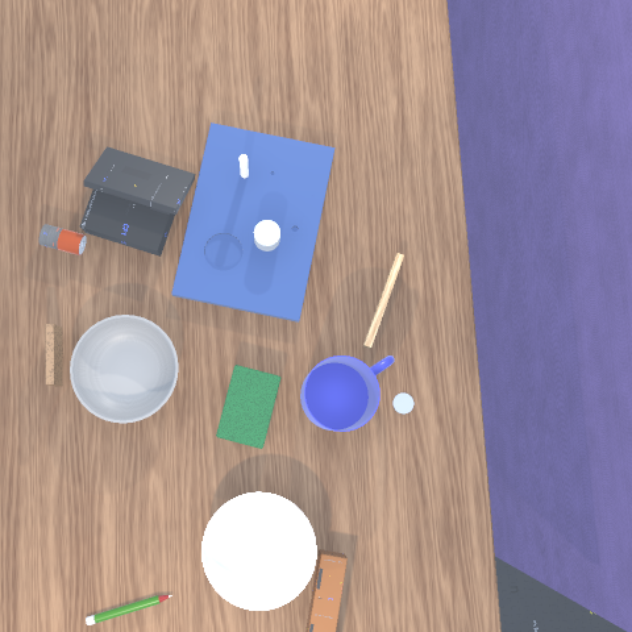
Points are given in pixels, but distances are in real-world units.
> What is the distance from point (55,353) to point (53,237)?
Roughly 5.5 in
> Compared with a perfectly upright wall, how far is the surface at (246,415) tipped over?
Roughly 90°
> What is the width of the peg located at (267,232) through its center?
Roughly 1.2 in
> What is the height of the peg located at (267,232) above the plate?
Roughly 1.1 in
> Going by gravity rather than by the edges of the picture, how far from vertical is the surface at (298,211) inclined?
Roughly 90°
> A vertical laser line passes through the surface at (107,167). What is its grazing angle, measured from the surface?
Roughly 56°
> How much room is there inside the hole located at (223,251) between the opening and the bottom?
Roughly 0.2 in
